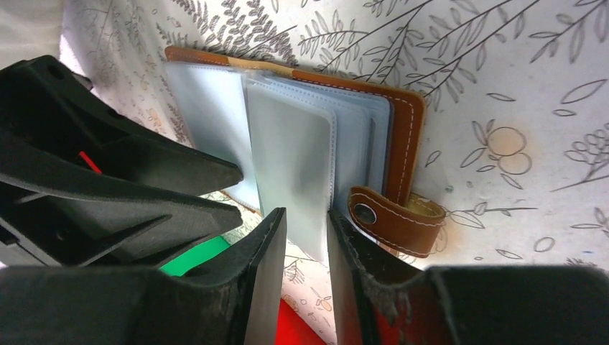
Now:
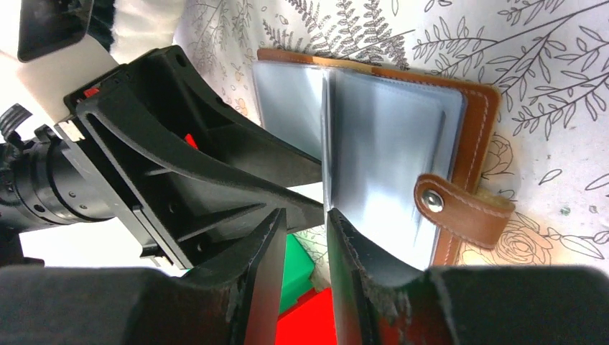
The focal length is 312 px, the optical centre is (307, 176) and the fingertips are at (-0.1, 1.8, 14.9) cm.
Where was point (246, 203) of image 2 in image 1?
[149, 216]
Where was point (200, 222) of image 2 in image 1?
[100, 245]
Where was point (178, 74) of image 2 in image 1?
[53, 87]
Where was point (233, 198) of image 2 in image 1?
[134, 213]
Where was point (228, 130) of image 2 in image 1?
[125, 142]
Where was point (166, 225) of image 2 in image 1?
[53, 255]
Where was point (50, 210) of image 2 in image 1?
out of view
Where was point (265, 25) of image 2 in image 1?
[159, 29]
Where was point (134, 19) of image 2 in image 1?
[0, 28]
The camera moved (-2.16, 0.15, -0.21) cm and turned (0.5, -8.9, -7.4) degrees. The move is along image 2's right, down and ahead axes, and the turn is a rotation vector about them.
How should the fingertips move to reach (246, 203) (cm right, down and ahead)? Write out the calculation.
In image 1: (149, 216)
Lens distortion: small
Corrected for the turn = (149, 216) rotated by (-0.5, 8.9, 7.4) degrees = (202, 200)
Parallax in x = 202 − 246 = -44 px
Pixels from centre = 202 − 307 = -105 px
Depth = (focal length × move right − pixels from centre × move ahead) / parallax = (312 × (-2.16) − (-105) × (-0.21)) / (-44) = (-673.92 − 22.05) / (-44) = -695.97 / (-44) = 15.8 cm
Right of the camera = (x − centre x) × depth / focal length = (246 − 307) × 15.8 / 312 = -3.1 cm
Down from the camera = (y − centre y) × depth / focal length = (203 − 176) × 15.8 / 312 = 1.4 cm
From the fingertips = (right, down, depth) − fingertips = (-3.1, 1.4, 15.8) − (-0.1, 1.8, 14.9) = (-3.0, -0.4, 0.9) cm
Between the fingers? maybe
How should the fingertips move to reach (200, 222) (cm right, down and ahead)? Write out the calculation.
In image 1: (100, 245)
Lens distortion: small
Corrected for the turn = (100, 245) rotated by (-0.5, 8.9, 7.4) degrees = (157, 220)
Parallax in x = 157 − 200 = -43 px
Pixels from centre = 157 − 307 = -150 px
Depth = (focal length × move right − pixels from centre × move ahead) / parallax = (312 × (-2.16) − (-150) × (-0.21)) / (-43) = (-673.92 − 31.5) / (-43) = -705.42 / (-43) = 16.4 cm
Right of the camera = (x − centre x) × depth / focal length = (200 − 307) × 16.4 / 312 = -5.6 cm
Down from the camera = (y − centre y) × depth / focal length = (222 − 176) × 16.4 / 312 = 2.4 cm
From the fingertips = (right, down, depth) − fingertips = (-5.6, 2.4, 16.4) − (-0.1, 1.8, 14.9) = (-5.5, 0.6, 1.5) cm
Between the fingers? no
